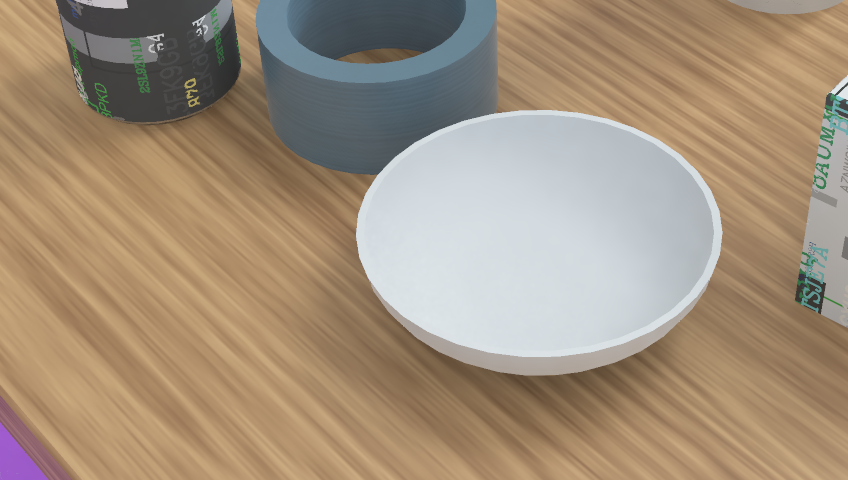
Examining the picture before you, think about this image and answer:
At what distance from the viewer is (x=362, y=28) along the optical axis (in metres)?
0.730

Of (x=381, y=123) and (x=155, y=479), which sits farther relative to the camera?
(x=381, y=123)

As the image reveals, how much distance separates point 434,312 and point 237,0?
240mm

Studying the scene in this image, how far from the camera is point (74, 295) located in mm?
630

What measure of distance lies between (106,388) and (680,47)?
0.304m

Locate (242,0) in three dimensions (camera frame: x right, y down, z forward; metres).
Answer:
(-0.087, -0.115, 0.773)

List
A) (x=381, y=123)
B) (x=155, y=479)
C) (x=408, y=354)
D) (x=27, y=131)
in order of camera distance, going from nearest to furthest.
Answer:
(x=155, y=479) → (x=408, y=354) → (x=381, y=123) → (x=27, y=131)

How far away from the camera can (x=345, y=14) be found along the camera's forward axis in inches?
28.43

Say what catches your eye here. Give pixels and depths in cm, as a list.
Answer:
- bowl (539, 240): 63.4 cm

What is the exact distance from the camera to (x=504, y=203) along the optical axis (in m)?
0.645

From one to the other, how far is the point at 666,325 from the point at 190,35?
247 mm

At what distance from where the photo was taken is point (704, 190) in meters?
0.603

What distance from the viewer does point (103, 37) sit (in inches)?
26.43

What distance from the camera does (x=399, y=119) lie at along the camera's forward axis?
0.655 meters

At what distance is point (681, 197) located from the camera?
0.617 meters

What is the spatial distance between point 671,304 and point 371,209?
0.384ft

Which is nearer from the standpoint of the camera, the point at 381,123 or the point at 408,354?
the point at 408,354

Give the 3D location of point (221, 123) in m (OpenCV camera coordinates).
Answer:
(-0.088, -0.051, 0.705)
